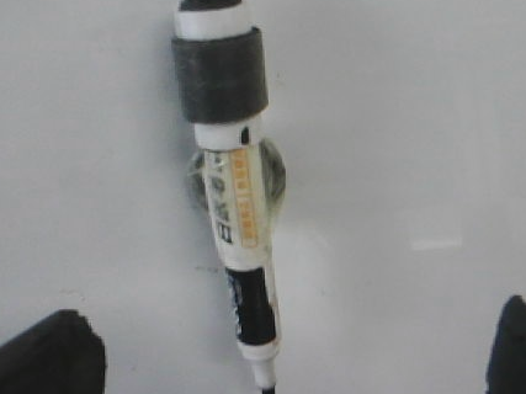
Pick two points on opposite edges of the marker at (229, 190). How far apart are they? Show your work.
Real size ≈ 2.7 cm
Edge pixels: (198, 196), (284, 181)
Size in pixels = √((284 - 198)² + (196 - 181)²) = 87 px
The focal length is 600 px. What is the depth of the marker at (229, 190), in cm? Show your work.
Depth = focal length · real size / size in pixels = 600 · 2.7 / 87 = 18.6 cm
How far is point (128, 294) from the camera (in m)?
0.219
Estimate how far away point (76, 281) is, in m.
0.213
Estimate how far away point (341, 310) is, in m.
0.232
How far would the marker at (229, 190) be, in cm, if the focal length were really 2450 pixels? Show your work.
Depth = focal length · real size / size in pixels = 2450 · 2.7 / 87 = 76.0 cm
